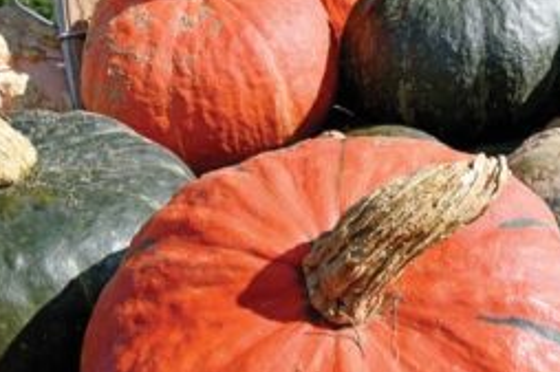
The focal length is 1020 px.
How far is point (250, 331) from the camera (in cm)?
53.0
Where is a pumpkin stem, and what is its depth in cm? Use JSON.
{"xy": [395, 234], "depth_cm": 48.6}
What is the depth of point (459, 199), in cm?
48.4
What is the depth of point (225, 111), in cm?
91.5
